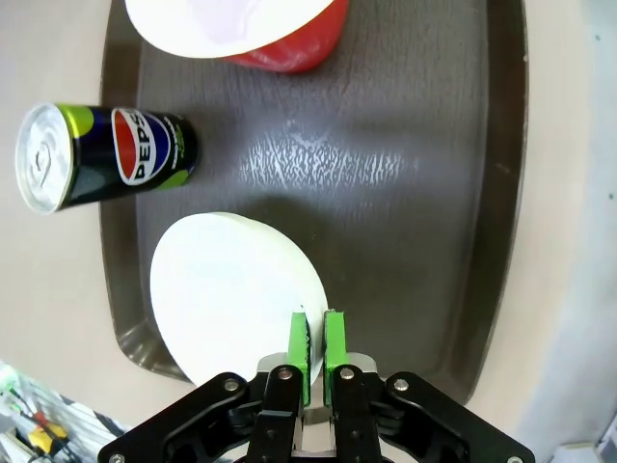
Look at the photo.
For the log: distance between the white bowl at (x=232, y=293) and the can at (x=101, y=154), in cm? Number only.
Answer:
9
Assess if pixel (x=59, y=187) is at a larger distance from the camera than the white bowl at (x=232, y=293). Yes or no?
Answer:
No
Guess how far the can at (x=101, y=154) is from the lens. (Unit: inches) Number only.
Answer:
5
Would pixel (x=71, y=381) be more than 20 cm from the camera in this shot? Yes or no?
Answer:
Yes
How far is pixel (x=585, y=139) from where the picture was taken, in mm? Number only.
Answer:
186
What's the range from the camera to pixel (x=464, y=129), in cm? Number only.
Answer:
20
